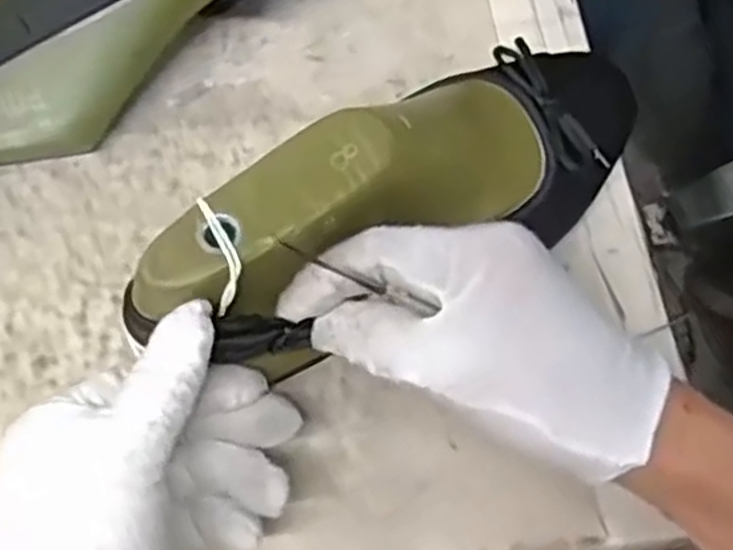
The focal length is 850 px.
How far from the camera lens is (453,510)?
34.4 centimetres

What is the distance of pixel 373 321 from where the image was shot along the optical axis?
0.982ft

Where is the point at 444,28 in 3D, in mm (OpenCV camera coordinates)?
(42, -134, 455)

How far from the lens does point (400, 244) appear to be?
0.950 ft

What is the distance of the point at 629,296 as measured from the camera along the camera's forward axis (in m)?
0.387

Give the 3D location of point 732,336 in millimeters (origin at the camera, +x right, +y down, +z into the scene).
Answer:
(530, 88, 1244)

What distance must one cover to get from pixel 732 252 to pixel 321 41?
826mm

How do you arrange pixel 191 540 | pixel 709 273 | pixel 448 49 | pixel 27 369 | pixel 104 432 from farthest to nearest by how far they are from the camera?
pixel 709 273 > pixel 448 49 > pixel 27 369 > pixel 191 540 > pixel 104 432

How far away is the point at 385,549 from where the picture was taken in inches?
13.25

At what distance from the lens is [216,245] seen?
11.29 inches

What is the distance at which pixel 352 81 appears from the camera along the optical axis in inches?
17.26

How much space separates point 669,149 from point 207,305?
1163mm

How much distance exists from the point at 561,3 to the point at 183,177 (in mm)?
228

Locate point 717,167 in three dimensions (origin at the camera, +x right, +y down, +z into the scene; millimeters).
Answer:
(521, -161, 1258)

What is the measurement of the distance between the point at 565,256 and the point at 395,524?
0.142 meters

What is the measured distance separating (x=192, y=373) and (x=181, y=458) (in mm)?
46

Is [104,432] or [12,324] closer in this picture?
[104,432]

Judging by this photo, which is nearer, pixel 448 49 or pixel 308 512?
pixel 308 512

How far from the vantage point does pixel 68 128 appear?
1.281ft

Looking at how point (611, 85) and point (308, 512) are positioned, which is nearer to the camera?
point (308, 512)

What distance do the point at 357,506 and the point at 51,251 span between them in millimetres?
182

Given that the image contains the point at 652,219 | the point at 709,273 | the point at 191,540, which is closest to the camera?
the point at 191,540

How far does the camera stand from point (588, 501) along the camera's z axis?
1.132ft
